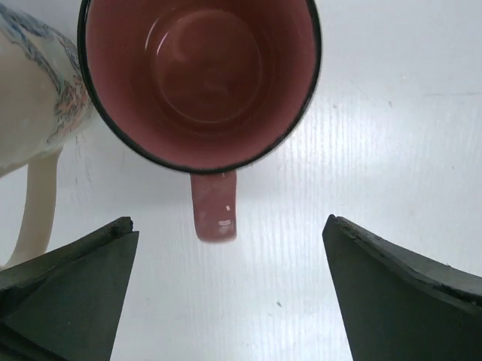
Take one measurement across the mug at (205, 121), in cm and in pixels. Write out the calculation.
Physical size ≈ 7.2 cm
Opposite edges: (104, 121), (299, 121)
Size in pixels = 299 − 104 = 195 px
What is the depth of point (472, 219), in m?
0.273
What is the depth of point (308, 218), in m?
0.267
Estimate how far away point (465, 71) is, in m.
0.239
